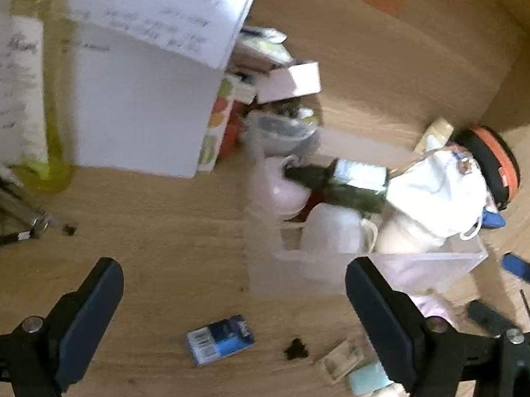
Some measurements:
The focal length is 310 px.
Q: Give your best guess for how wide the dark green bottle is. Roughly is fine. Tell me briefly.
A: Something like 4 centimetres.
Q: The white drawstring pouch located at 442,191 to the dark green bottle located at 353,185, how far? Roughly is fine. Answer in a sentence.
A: They're about 9 centimetres apart.
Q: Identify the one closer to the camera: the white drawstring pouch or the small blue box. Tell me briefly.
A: Looks like the small blue box.
